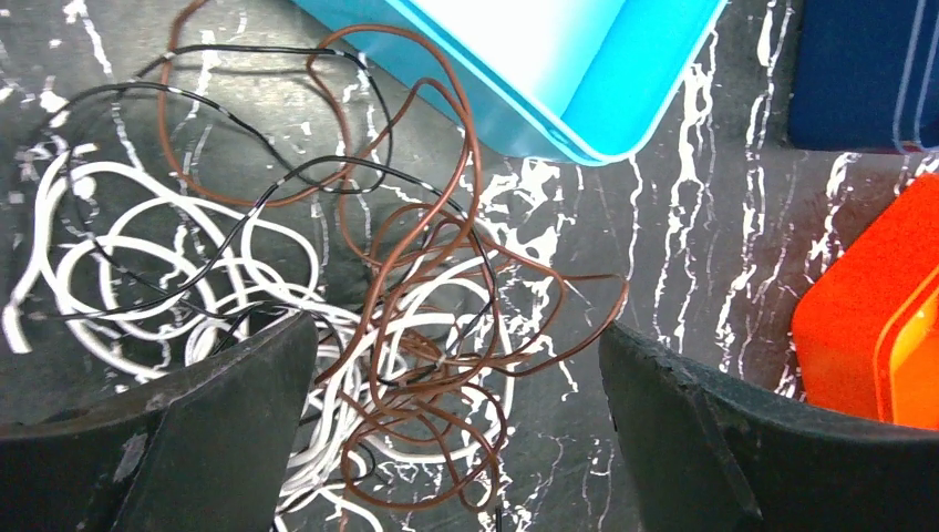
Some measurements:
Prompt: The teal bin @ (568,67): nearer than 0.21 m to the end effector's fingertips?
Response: yes

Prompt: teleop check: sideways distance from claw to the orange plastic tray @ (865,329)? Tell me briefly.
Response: 0.263 m to the right to line up with the orange plastic tray @ (865,329).

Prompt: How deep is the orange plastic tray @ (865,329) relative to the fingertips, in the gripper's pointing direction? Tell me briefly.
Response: It's 0.084 m.

